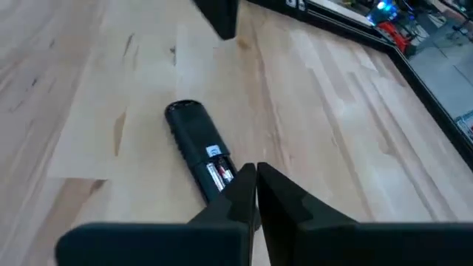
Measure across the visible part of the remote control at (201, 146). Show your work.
True size ≈ 3.8 cm
Edge pixels: (182, 156), (221, 138)
Size in pixels = sqrt((221 - 182)^2 + (156 - 138)^2) = 43 px
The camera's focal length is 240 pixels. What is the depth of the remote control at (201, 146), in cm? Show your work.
Depth = focal length * true size / size in pixels = 240 * 3.8 / 43 = 21.2 cm
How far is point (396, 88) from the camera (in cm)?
50.9
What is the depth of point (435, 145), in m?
0.430
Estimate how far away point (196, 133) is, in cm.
21.4
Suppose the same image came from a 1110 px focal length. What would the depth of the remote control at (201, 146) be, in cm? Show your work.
Depth = focal length * true size / size in pixels = 1110 * 3.8 / 43 = 98.1 cm
